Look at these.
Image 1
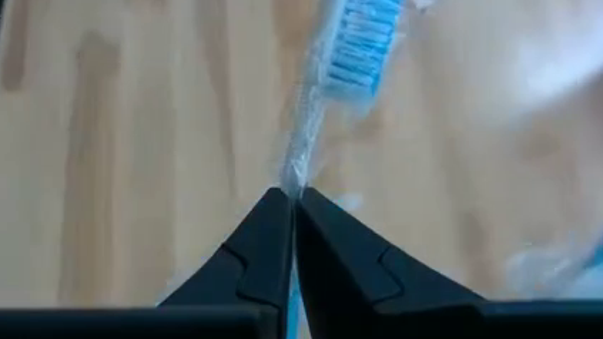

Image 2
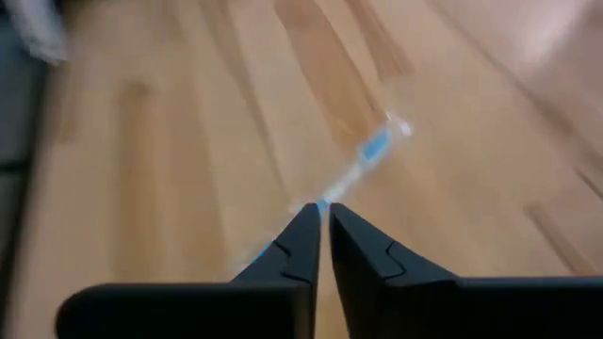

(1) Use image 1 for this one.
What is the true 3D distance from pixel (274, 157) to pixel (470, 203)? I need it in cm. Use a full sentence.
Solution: Going straight from pixel (274, 157) to pixel (470, 203) covers 17.1 cm.
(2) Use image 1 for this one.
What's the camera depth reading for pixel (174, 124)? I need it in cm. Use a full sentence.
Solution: Pixel (174, 124) has a depth from the camera of 35.5 cm.
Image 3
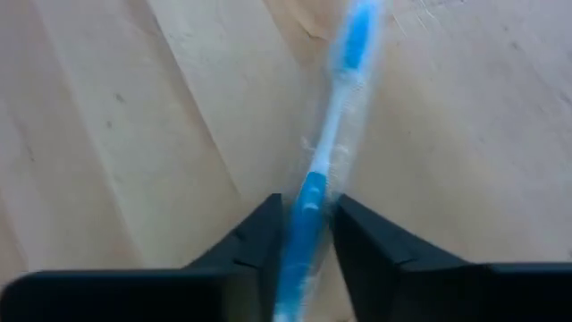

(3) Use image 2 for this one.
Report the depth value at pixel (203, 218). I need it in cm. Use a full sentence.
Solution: The z-distance from the camera to pixel (203, 218) is 21.0 cm.
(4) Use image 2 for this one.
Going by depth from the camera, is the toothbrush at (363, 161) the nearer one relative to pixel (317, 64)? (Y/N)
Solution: Y.
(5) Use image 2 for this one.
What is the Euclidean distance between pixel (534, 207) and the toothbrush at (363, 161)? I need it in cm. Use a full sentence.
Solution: Measured in 3D, the distance from pixel (534, 207) to the toothbrush at (363, 161) is 10.7 cm.
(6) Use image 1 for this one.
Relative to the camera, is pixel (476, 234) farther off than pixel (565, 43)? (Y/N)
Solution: N.
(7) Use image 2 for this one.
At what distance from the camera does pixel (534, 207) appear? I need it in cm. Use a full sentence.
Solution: The distance from the camera to pixel (534, 207) is 18.4 cm.
